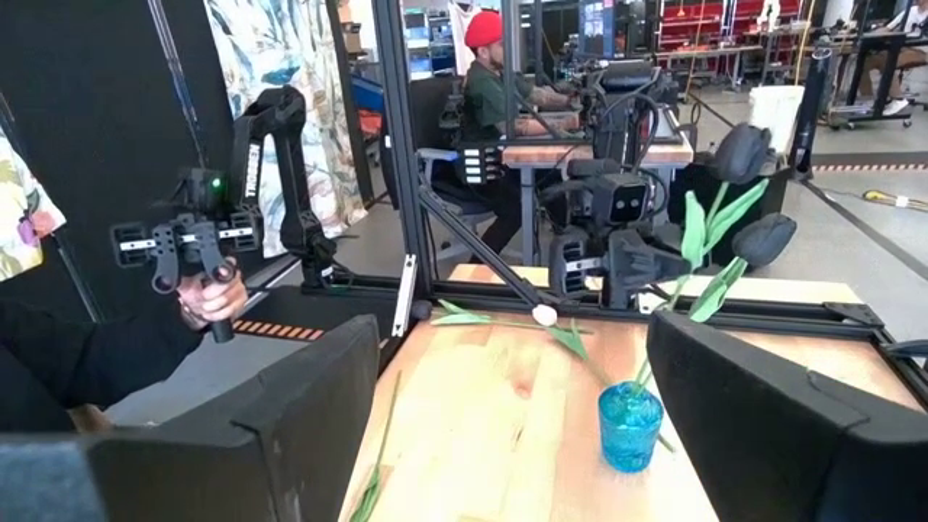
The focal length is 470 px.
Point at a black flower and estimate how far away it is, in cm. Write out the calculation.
Location: (761, 239)
Edges: (751, 224), (780, 252)
Span in pixels = sqrt((780 - 751)^2 + (252 - 224)^2) = 40 px
Physical span: about 3.1 cm
Depth = focal length * physical span / span in pixels = 470 * 3.1 / 40 = 36.4 cm
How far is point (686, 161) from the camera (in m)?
1.788
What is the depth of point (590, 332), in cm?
77.8
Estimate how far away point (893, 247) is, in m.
2.565
